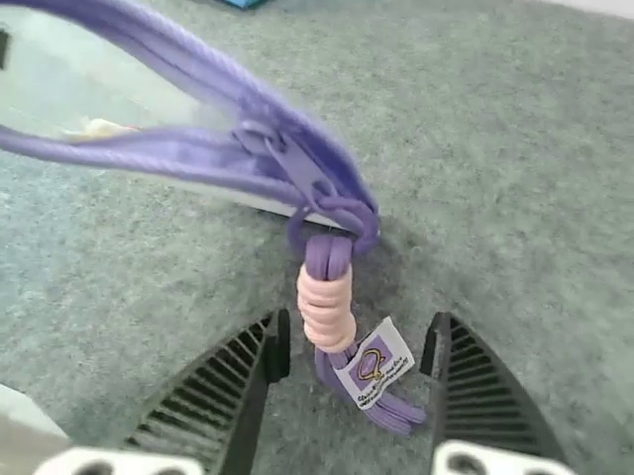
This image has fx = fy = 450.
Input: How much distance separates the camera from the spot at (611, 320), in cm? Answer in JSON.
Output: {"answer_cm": 23.3}
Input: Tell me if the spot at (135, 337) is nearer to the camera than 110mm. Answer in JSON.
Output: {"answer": false}
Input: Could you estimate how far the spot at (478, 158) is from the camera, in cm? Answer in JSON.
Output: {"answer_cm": 31.0}
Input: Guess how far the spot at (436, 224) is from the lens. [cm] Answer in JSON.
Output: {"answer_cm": 28.2}
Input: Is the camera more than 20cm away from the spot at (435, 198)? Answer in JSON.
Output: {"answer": true}
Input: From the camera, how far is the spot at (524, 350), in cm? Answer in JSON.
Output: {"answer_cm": 22.9}
